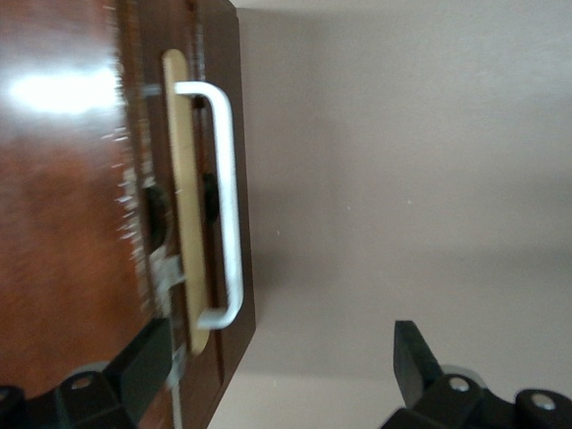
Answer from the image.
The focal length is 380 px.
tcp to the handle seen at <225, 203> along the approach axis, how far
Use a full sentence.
The gripper's remaining advance to be level with the handle seen at <225, 203> is 0.095 meters.
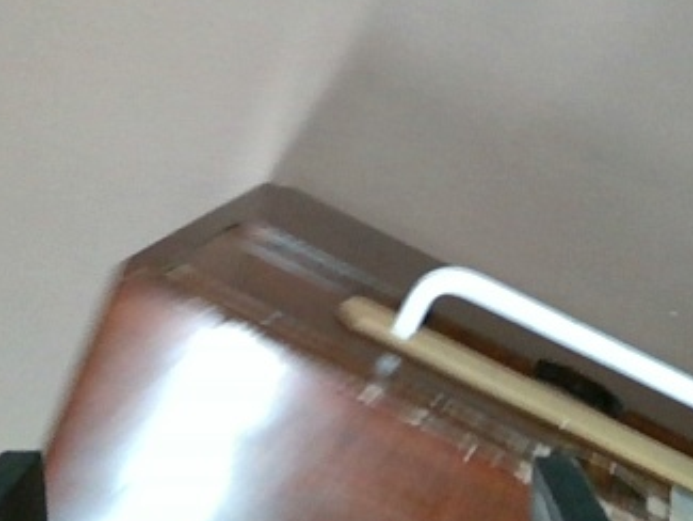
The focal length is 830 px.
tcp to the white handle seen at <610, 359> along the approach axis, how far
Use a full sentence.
The gripper's remaining advance to be level with the white handle seen at <610, 359> is 0.134 meters.
